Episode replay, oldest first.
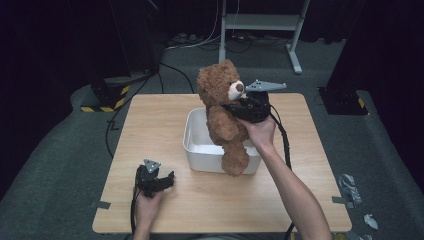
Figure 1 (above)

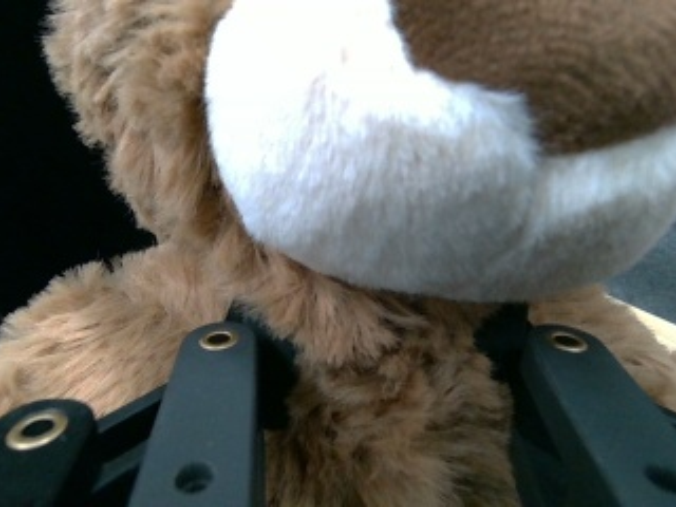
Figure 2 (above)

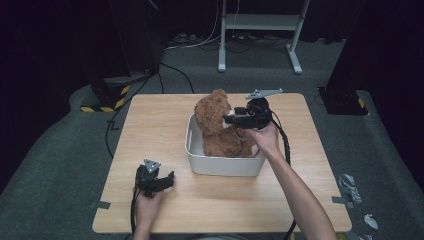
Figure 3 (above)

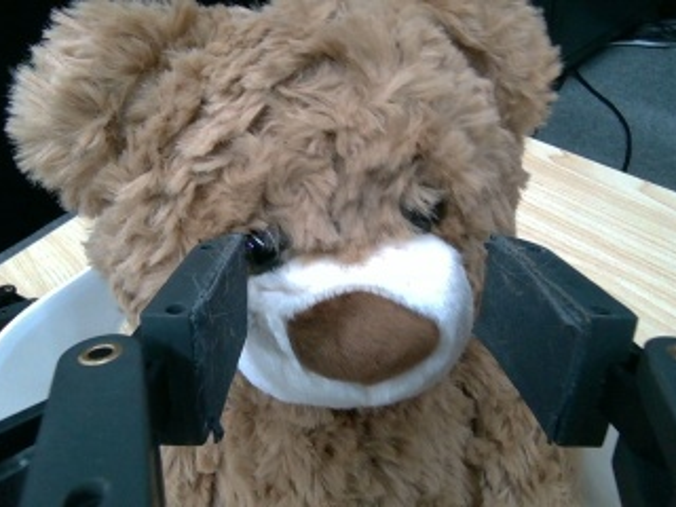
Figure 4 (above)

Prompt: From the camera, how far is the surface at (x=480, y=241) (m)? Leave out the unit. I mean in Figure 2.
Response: 0.066

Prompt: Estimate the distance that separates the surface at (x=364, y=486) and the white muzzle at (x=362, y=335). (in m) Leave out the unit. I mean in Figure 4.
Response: 0.069

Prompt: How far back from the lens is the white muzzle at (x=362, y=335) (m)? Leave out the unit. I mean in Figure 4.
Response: 0.098

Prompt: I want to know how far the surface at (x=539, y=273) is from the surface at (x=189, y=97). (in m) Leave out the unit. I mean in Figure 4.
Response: 0.086

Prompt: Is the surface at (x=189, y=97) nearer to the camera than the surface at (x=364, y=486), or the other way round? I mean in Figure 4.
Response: surface at (x=189, y=97)

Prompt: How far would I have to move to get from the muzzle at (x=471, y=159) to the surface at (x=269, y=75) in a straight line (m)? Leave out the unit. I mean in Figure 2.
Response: 0.030

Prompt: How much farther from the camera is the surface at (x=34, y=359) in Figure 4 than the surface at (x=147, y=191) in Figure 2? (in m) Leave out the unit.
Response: 0.116

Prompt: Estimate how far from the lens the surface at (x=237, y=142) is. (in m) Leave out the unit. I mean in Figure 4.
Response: 0.103

